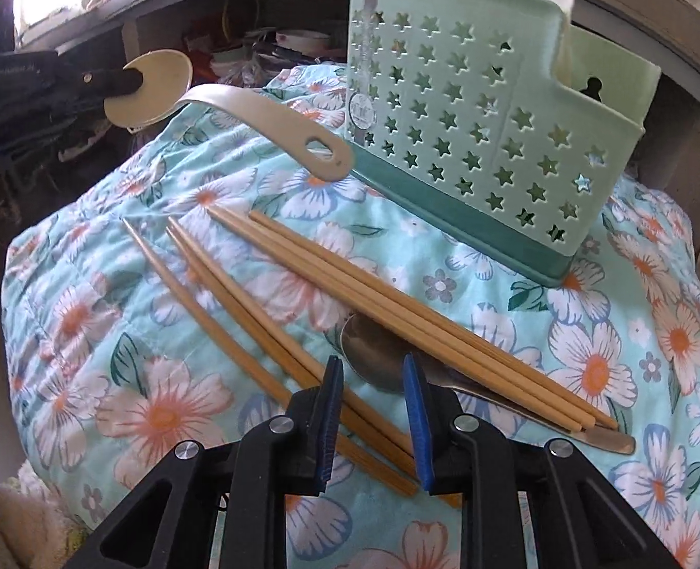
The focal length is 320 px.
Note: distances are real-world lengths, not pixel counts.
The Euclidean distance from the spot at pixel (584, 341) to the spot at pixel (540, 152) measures 9.9 centimetres.
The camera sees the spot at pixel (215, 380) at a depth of 12.8 centimetres.
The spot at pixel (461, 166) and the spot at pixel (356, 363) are 11.4 centimetres apart.
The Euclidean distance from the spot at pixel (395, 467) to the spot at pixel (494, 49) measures 18.1 centimetres.
